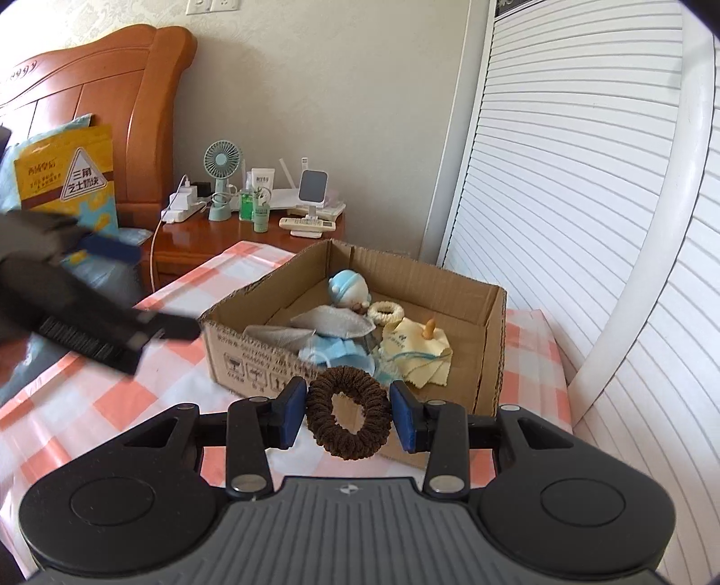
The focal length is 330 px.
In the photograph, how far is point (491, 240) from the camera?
72.3cm

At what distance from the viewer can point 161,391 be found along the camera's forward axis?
11.48 inches

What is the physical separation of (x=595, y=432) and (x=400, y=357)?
0.873ft

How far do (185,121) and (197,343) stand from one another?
2.810ft

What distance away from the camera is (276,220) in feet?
2.789

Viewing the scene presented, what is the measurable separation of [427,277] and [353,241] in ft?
2.276

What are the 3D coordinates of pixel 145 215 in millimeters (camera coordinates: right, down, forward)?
(-558, -256, 774)

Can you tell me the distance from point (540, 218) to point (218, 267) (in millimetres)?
565

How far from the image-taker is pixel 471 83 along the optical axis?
77.7cm

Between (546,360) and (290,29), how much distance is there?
1026 millimetres

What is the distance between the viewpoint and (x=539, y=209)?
52.8cm

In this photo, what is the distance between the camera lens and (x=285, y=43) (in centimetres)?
73.3

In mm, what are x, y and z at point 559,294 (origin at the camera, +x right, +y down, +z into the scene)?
(339, -23, 464)

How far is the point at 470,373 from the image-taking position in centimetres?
33.6

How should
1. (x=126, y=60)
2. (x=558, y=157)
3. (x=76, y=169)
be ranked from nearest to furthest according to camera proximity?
(x=558, y=157) < (x=76, y=169) < (x=126, y=60)

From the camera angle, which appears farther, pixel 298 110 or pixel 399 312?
pixel 298 110

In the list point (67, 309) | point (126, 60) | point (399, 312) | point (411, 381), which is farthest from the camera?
point (126, 60)

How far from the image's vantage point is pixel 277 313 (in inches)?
15.33

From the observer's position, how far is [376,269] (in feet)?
1.501

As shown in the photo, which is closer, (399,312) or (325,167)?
(399,312)

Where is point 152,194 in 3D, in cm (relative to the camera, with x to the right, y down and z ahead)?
(-53.0, -30.9, 75.7)

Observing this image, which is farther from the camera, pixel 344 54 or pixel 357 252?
pixel 344 54

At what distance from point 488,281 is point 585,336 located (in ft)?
1.146
